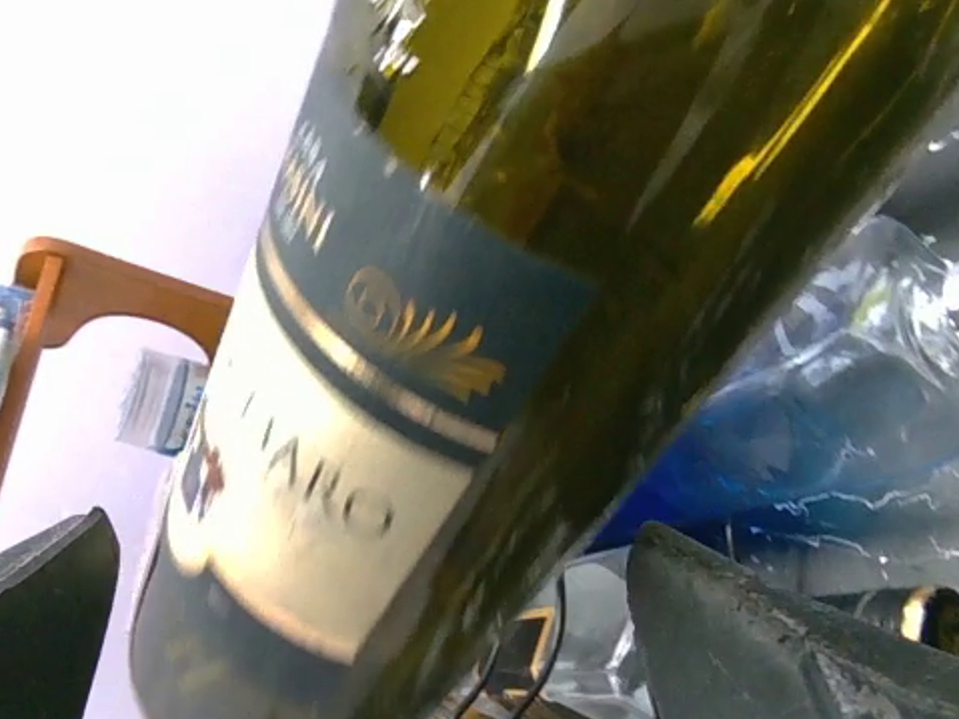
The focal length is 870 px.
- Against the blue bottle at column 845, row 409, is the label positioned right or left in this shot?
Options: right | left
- left
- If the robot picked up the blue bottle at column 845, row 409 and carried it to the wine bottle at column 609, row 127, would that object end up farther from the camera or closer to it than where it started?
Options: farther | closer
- closer
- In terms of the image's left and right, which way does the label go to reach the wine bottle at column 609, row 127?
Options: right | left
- right
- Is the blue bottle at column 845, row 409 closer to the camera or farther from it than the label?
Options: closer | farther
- farther
